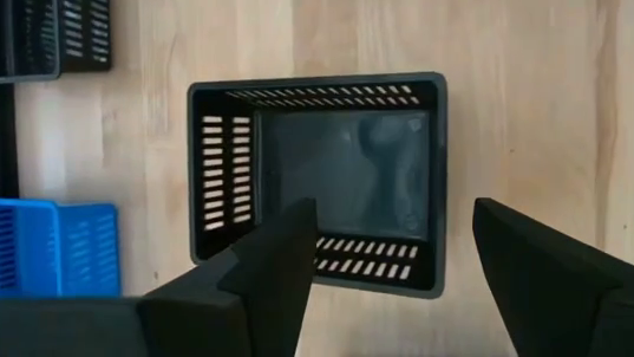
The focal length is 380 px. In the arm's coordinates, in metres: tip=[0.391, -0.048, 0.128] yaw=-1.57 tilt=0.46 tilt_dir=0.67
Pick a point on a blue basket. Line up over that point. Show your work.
Blue basket: pixel (37, 254)
Where the gripper would land: (432, 186)
Error right in the picture ≈ -0.372 m
Error up in the picture ≈ -0.078 m
Picture right, in the arm's axes = (cos(yaw), sin(yaw)) = (cos(-1.57), sin(-1.57)) = (0.001, -1.000)
Picture up, in the arm's axes = (-sin(yaw), cos(yaw)) = (1.000, 0.001)
Move = error right × picture right + error up × picture up = -0.372 × (0.001, -1.000) + (-0.078) × (1.000, 0.001) = (-0.078, 0.372) m
Goal = tip + move = (0.391, -0.048) + (-0.078, 0.372) = (0.313, 0.324) m
Length of the move = √((-0.078)² + 0.372²) = 0.380 m
Already lined up (within 0.02 m)? 0.380 ≥ 0.02, so no
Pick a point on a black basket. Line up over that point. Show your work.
Black basket: pixel (21, 45)
Where the gripper would land: (432, 186)
Error right in the picture ≈ -0.373 m
Error up in the picture ≈ 0.114 m
Picture right, in the arm's axes = (cos(yaw), sin(yaw)) = (cos(-1.57), sin(-1.57)) = (0.001, -1.000)
Picture up, in the arm's axes = (-sin(yaw), cos(yaw)) = (1.000, 0.001)
Move = error right × picture right + error up × picture up = -0.373 × (0.001, -1.000) + 0.114 × (1.000, 0.001) = (0.114, 0.373) m
Goal = tip + move = (0.391, -0.048) + (0.114, 0.373) = (0.505, 0.325) m
Length of the move = √(0.114² + 0.373²) = 0.390 m
Already lined up (within 0.02 m)? 0.390 ≥ 0.02, so no
